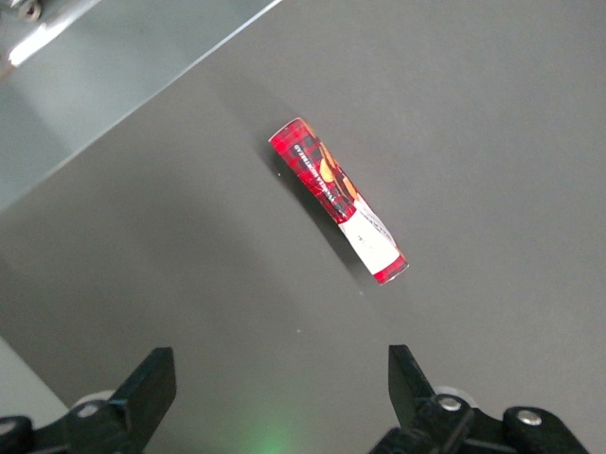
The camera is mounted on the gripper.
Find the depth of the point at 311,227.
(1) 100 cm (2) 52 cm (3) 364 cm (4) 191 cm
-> (2)
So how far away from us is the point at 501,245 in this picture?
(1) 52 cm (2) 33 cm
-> (1)
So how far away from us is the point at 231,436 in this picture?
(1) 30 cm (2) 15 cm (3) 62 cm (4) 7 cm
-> (3)
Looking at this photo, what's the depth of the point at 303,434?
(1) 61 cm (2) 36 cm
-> (1)
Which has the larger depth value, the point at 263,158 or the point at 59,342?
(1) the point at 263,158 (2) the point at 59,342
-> (2)
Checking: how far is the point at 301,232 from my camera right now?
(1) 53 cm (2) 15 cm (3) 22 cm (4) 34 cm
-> (1)
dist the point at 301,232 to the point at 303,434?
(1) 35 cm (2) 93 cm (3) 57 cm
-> (1)
